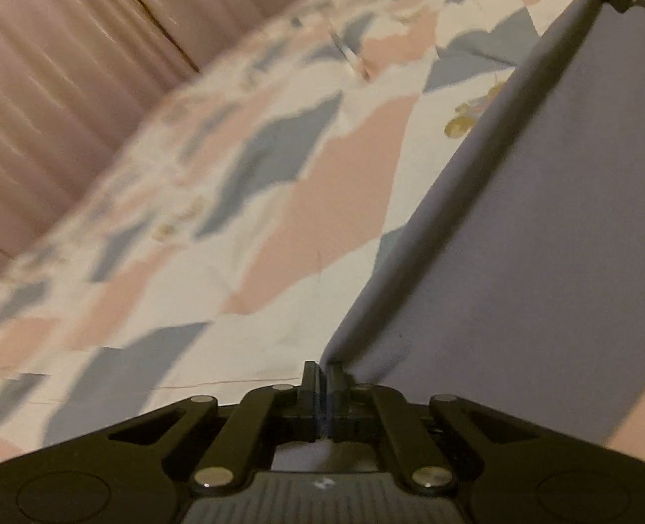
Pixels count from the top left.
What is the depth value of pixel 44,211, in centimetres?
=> 122.2 centimetres
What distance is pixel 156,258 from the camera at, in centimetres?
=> 33.9 centimetres
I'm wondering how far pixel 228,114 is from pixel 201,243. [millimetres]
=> 255 millimetres
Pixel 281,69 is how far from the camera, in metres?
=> 0.487 metres
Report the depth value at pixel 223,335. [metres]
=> 0.219 metres
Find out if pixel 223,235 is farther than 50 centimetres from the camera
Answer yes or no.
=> no
